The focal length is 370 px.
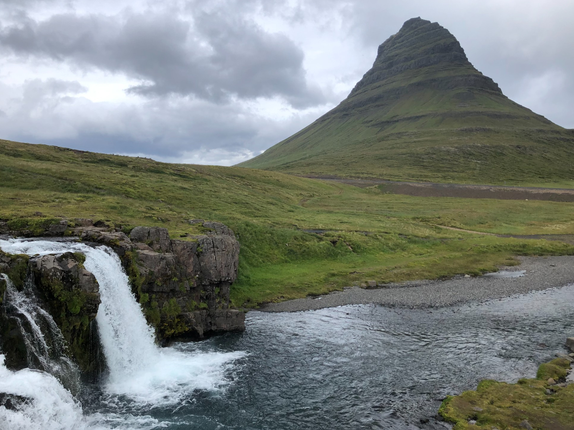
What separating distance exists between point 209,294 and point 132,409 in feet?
51.2

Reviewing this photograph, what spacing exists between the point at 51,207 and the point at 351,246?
1820 inches

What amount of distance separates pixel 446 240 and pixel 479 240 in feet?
20.7

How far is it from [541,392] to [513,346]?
8.29 metres

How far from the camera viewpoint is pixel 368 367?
28.8 meters

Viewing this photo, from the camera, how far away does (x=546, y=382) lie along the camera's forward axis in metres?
25.2

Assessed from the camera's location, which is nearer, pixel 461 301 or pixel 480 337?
pixel 480 337

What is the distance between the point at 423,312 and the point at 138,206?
144ft

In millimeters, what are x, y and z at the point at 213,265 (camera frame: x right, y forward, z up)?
(-7717, 38450, -5318)

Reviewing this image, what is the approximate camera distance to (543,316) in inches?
1531

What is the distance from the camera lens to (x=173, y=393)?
82.8 feet

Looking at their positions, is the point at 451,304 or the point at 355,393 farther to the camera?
the point at 451,304

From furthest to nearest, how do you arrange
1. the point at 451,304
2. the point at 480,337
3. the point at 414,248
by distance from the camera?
1. the point at 414,248
2. the point at 451,304
3. the point at 480,337

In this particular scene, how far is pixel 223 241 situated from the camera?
133ft

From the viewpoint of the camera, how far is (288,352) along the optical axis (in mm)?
31741

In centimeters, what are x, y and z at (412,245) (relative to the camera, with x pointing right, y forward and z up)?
(2415, 7107, -582)

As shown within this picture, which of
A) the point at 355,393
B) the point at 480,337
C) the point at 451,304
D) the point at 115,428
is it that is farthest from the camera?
the point at 451,304

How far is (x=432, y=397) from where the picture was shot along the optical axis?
80.4 feet

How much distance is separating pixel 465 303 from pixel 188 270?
3250cm

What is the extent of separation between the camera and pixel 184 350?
3178 centimetres

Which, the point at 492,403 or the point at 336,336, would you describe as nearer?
the point at 492,403

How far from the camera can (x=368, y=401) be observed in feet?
79.8

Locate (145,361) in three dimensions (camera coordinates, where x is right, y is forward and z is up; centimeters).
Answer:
(-1111, 2872, -1148)
